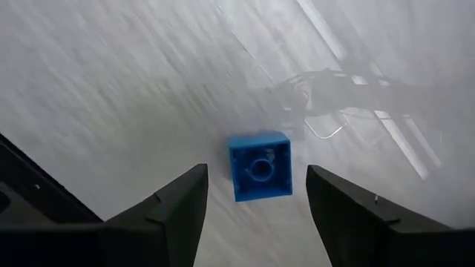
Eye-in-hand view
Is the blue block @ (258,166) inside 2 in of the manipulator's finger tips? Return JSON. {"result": true}
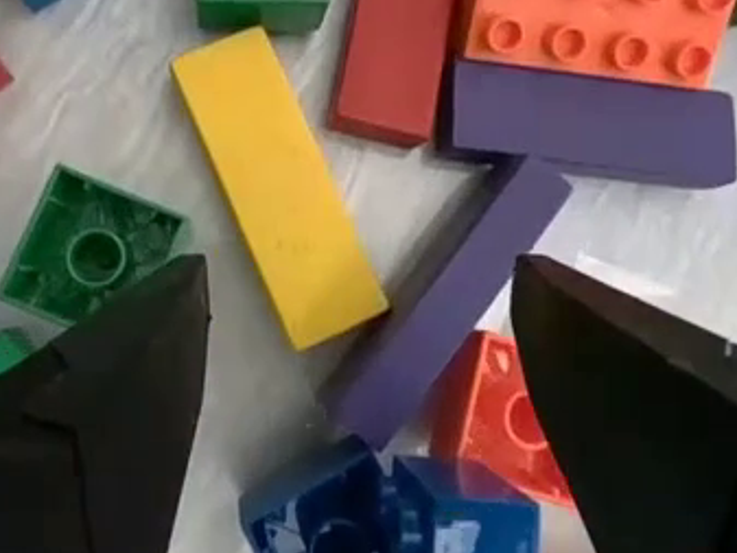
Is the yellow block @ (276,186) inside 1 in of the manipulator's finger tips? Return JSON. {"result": false}
